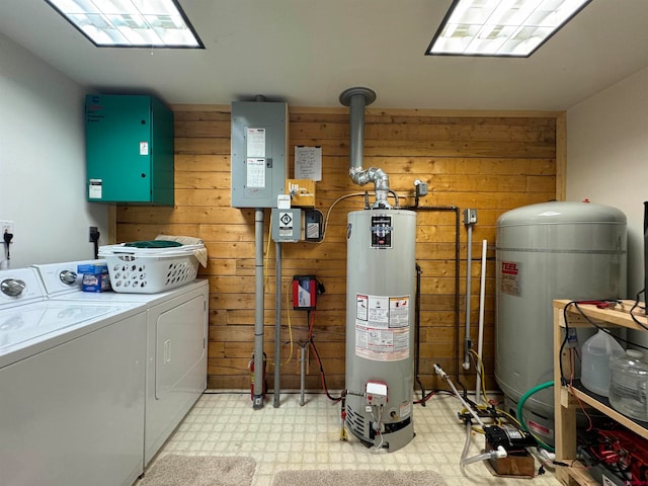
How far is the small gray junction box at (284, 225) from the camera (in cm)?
180.0
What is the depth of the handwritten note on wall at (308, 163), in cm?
210.0
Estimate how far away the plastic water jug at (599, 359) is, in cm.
135.3
